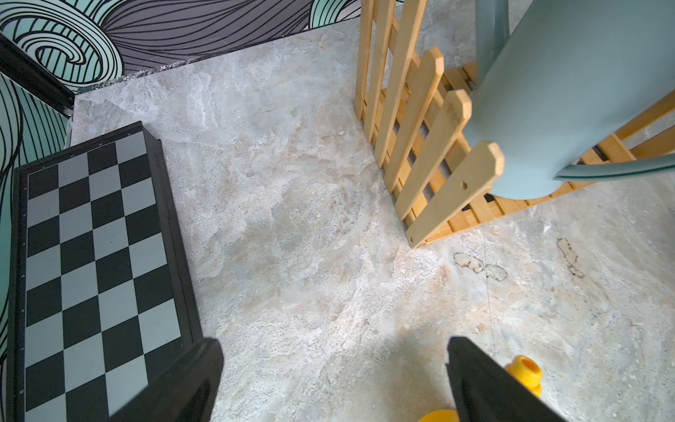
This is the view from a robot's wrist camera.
TCP approach distance the chessboard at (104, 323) ... 0.099 m
lateral correction for the chessboard ... left
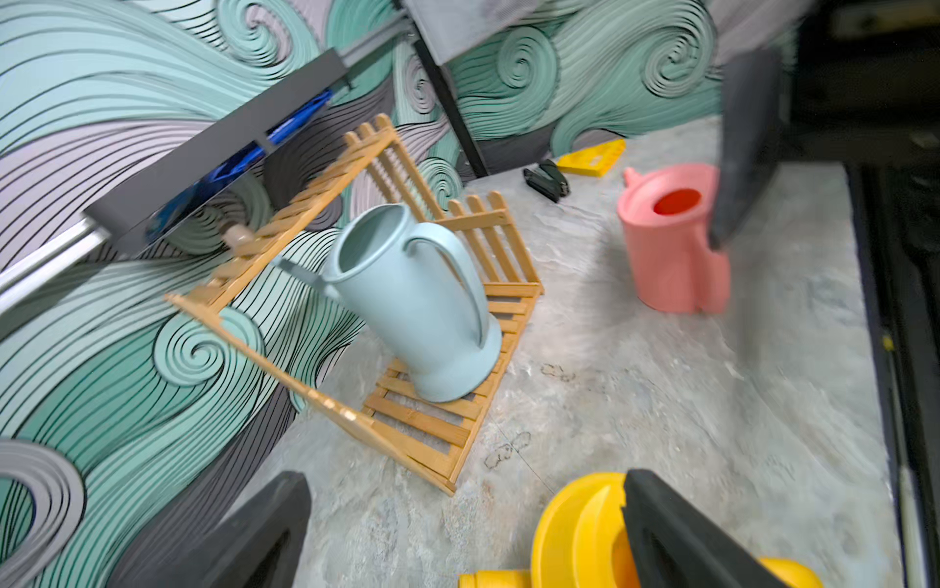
TCP approach distance the honey-coloured shelf rack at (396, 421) ... 0.277 m
lateral correction for the honey-coloured shelf rack ... left
